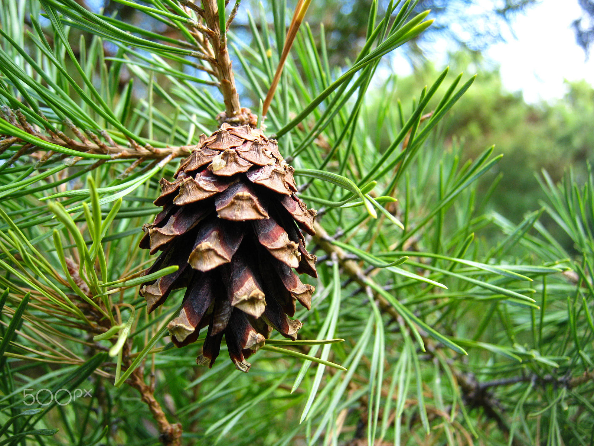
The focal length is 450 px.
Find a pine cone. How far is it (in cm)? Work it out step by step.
Pixel: (231, 245)
Endpoints: (234, 127), (236, 366)
Apparent size = sqrt((236 - 234)^2 + (366 - 127)^2) = 239 px
True size ≈ 4.8 cm
Depth = focal length * true size / apparent size = 450 * 4.8 / 239 = 9.0 cm
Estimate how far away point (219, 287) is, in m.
0.093
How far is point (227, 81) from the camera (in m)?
0.111
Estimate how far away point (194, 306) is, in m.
0.086
